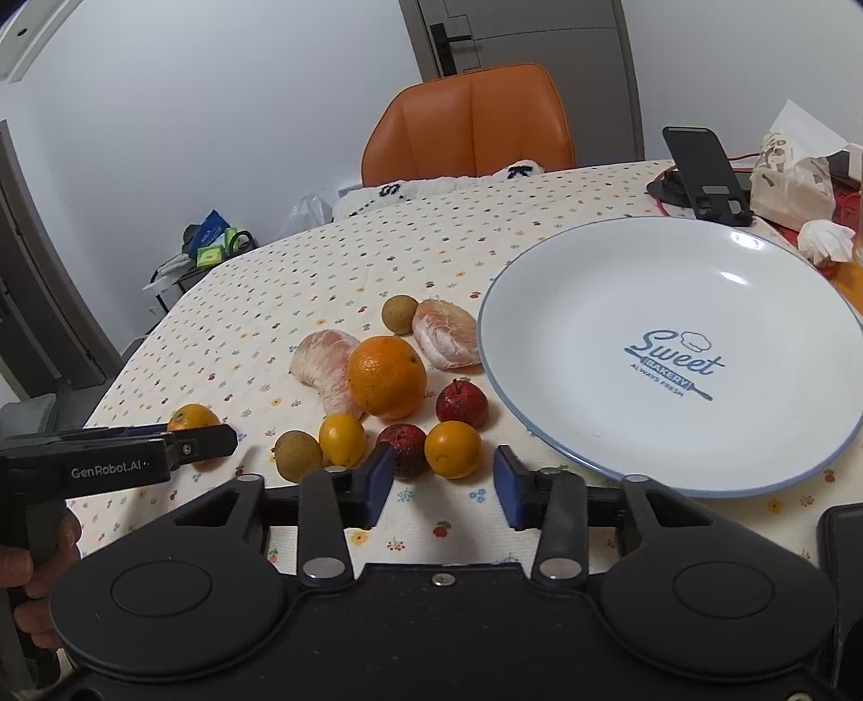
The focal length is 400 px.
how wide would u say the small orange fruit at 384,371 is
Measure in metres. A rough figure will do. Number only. 0.04
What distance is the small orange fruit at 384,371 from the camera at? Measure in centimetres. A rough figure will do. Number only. 19
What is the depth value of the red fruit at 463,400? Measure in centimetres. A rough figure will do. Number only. 19
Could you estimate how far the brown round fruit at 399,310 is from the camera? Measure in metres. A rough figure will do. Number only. 0.26
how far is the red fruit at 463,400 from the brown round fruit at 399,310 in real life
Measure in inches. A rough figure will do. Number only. 4
